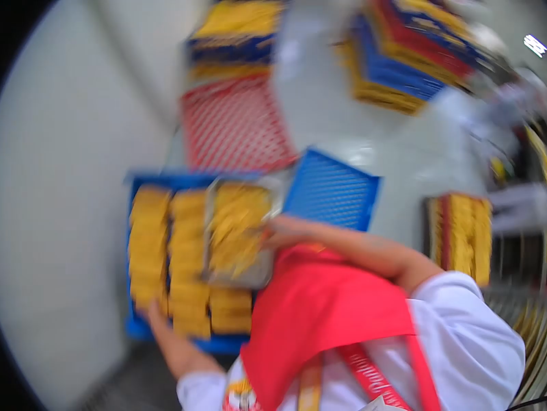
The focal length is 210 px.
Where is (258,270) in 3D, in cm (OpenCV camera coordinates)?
(-4.7, 18.8, 59.7)

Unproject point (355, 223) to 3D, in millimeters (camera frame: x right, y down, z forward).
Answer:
(531, 115, 1296)

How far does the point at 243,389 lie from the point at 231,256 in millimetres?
417

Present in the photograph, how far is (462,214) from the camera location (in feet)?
3.406

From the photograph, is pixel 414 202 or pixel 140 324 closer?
pixel 140 324

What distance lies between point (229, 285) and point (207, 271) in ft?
0.254

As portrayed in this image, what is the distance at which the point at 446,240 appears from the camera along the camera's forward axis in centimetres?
104.0

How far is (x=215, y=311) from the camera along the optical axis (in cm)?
57.9

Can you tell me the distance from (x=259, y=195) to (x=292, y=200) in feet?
2.354

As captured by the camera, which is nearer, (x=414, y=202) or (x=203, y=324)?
(x=203, y=324)

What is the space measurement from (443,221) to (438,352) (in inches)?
54.01

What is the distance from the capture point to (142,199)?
58.6 cm

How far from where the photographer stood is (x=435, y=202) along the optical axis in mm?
1147

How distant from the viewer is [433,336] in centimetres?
13.3

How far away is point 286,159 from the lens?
129.1 cm

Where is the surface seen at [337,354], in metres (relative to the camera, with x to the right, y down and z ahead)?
(0.069, 0.172, 0.189)

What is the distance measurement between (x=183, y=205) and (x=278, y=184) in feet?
2.482

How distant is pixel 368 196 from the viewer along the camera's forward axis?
1296 mm

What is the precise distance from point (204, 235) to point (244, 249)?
12.5 cm

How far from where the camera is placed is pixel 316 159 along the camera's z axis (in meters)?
1.309
